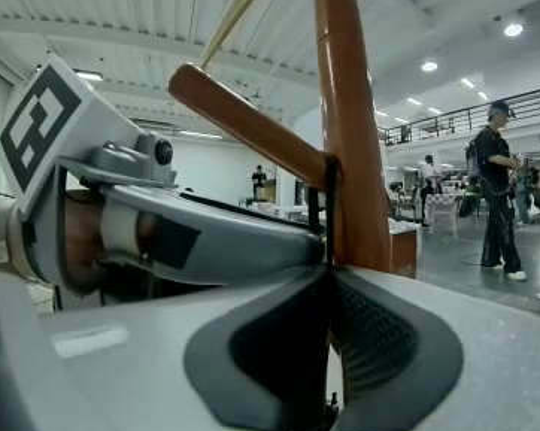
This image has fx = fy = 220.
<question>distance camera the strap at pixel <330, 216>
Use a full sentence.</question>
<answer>Judging by eye, the strap at pixel <330, 216> is 0.12 m from the camera.</answer>
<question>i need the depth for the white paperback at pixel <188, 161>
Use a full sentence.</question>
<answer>I can't see the white paperback here.</answer>
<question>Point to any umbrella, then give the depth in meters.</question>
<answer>The camera can't see the umbrella from here.</answer>
